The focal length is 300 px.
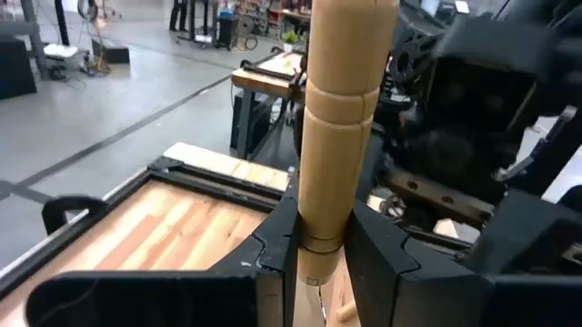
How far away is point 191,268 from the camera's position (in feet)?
1.750

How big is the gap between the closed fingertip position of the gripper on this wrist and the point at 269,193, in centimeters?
66.3

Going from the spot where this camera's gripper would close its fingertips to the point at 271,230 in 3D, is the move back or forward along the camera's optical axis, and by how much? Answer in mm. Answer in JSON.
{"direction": "back", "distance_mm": 32}

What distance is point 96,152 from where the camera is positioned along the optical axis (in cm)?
262.3

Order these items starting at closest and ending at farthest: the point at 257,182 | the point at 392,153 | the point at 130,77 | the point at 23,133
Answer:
the point at 392,153, the point at 257,182, the point at 23,133, the point at 130,77

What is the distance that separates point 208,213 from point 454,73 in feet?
2.029

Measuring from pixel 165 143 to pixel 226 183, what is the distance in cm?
246.7

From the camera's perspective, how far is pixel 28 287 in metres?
0.443

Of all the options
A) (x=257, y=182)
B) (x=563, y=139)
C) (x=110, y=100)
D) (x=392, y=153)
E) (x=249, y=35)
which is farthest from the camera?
(x=249, y=35)

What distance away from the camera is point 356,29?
0.062 meters

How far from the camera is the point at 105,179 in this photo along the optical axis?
2.324m

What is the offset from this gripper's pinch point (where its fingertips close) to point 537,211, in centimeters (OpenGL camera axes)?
(9.9, -0.1, -2.0)

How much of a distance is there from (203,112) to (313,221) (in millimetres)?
3960

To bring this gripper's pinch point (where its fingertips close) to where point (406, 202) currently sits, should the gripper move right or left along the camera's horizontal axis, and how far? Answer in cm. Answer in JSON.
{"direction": "right", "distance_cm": 6.0}

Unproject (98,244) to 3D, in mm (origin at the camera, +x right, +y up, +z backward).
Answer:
(-356, -144, -534)

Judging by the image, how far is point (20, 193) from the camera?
2030 millimetres

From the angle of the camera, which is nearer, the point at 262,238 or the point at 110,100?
the point at 262,238

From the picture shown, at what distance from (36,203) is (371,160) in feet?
8.388

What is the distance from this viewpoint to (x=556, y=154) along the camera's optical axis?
47.8cm

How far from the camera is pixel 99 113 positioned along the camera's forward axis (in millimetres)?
3280

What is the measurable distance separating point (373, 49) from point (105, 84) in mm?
4878

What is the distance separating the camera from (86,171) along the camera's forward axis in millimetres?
2371

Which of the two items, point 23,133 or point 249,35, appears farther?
point 249,35

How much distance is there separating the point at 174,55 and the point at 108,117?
2695mm

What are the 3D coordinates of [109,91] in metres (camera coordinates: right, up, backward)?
(-2.426, 0.988, -3.856)

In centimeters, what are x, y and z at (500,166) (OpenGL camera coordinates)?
(11.1, 0.0, -15.7)
